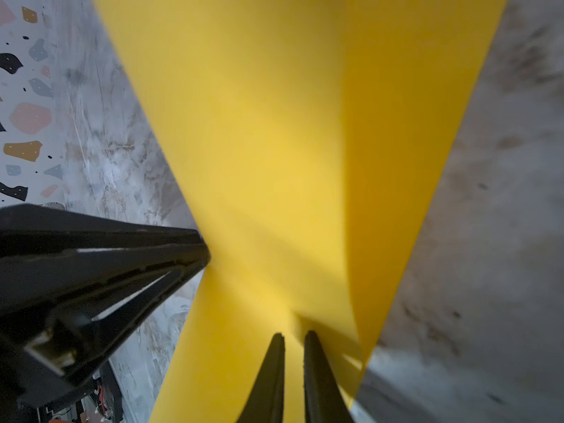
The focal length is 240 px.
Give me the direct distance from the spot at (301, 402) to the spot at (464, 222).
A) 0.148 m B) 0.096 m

B

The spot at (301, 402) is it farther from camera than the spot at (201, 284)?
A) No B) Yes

A

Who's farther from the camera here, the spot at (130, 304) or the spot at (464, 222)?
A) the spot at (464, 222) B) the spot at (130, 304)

B

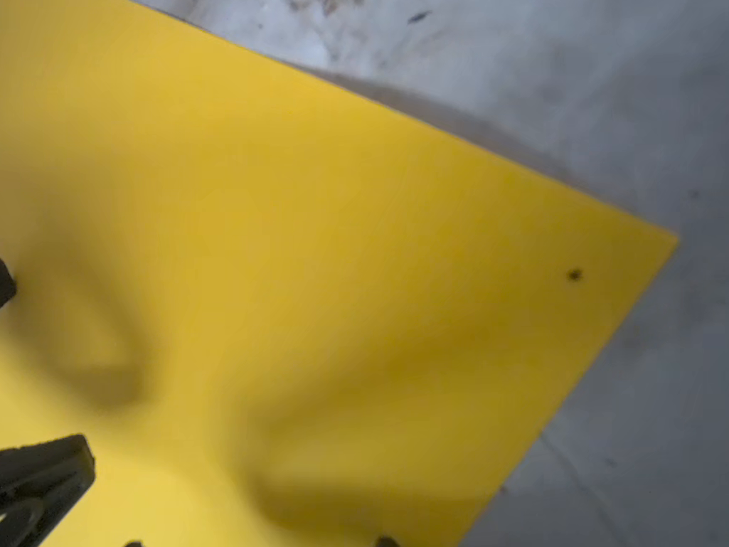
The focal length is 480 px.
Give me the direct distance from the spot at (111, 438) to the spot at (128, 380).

0.021 m.

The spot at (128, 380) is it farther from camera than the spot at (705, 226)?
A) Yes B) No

A

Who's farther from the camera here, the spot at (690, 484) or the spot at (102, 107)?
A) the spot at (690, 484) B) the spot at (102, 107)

B

